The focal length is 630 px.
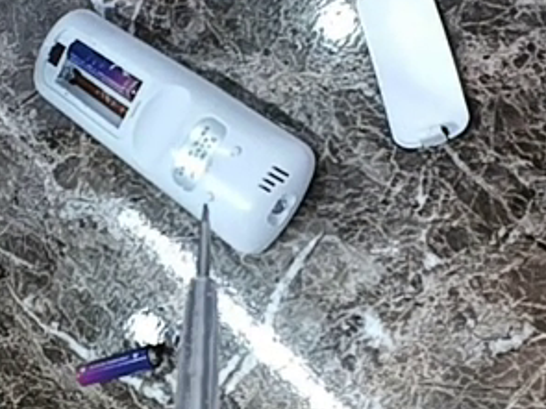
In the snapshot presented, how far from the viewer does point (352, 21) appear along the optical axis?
0.23m

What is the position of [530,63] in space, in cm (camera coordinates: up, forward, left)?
(4.6, 19.7, -8.6)

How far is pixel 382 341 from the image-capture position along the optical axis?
0.21m

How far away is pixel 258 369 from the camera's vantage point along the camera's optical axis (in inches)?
9.21

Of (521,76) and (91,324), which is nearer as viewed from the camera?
(521,76)

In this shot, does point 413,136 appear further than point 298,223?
No

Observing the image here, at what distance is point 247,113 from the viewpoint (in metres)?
0.23

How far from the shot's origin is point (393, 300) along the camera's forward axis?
213 mm

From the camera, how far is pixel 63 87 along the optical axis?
0.26 meters

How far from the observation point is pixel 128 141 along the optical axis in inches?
9.55

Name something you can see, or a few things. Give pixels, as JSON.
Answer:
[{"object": "slim clear-handled probe", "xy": [195, 391]}]

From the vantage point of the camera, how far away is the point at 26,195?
293mm

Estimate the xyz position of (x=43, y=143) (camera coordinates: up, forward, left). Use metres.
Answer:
(0.030, 0.290, 0.110)

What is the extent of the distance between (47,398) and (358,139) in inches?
7.46

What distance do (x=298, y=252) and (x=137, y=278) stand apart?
7.4 cm

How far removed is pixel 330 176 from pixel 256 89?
46 mm

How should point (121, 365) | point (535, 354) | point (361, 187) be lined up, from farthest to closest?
1. point (121, 365)
2. point (361, 187)
3. point (535, 354)

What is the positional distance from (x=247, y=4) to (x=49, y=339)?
177 mm
